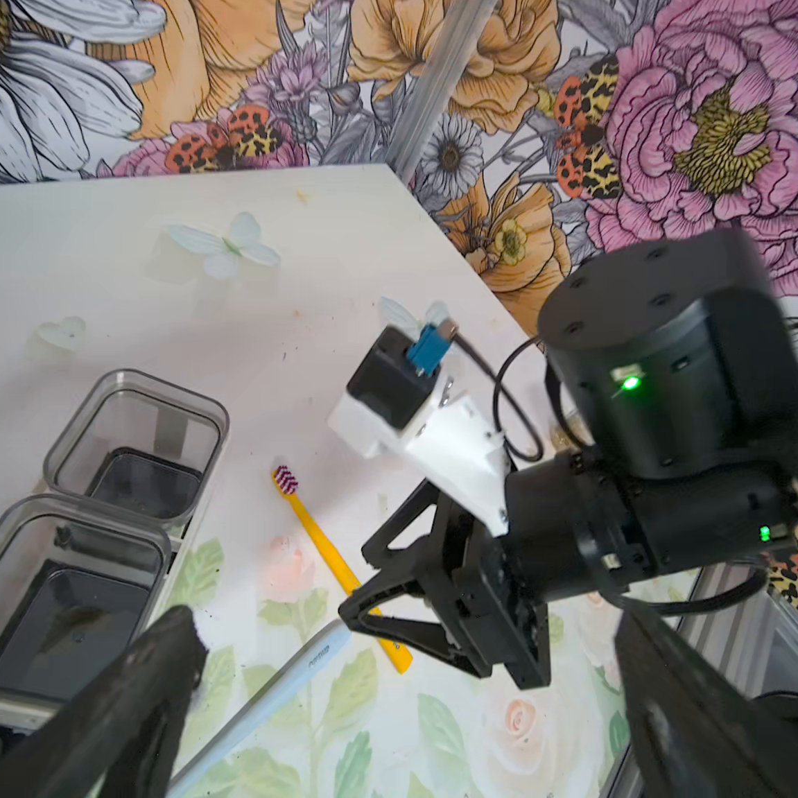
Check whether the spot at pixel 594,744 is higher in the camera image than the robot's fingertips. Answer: No.
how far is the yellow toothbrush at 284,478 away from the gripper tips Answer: It measures 31.4 centimetres.
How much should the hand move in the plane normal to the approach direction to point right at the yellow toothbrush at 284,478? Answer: Shift 10.6 centimetres to the left and 16.4 centimetres down.
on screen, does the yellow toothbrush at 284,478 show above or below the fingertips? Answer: In the 2D image, the yellow toothbrush at 284,478 is above the fingertips.
